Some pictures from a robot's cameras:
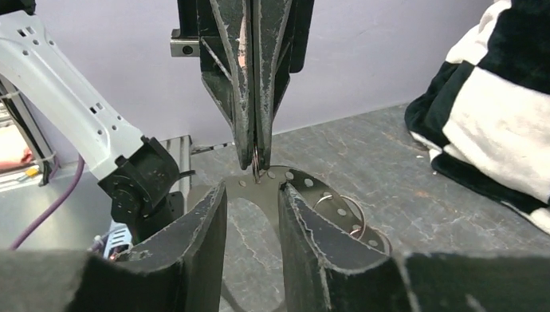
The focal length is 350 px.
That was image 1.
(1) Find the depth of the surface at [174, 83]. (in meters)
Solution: approximately 0.696 metres
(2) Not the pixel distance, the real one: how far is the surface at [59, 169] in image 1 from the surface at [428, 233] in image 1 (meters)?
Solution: approximately 0.699 metres
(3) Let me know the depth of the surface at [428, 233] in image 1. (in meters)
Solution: approximately 0.445 metres
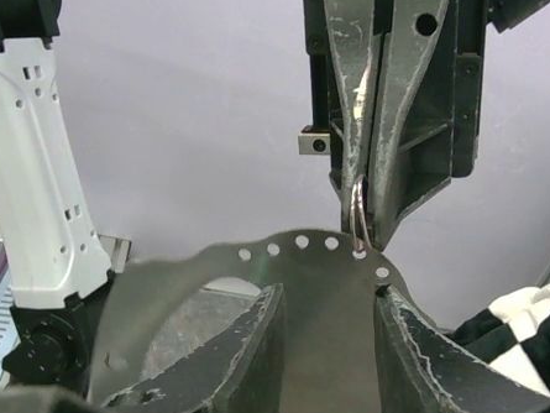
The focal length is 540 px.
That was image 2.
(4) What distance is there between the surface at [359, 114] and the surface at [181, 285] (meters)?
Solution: approximately 0.079 metres
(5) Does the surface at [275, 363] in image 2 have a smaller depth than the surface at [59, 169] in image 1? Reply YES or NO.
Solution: YES
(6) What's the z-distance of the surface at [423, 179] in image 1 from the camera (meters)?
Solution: approximately 0.532 metres
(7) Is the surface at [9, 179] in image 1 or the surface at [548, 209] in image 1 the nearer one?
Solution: the surface at [548, 209] in image 1
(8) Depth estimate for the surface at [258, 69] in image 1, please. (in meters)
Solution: approximately 0.145 metres
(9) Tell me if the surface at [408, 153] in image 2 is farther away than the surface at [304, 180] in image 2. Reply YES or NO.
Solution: NO
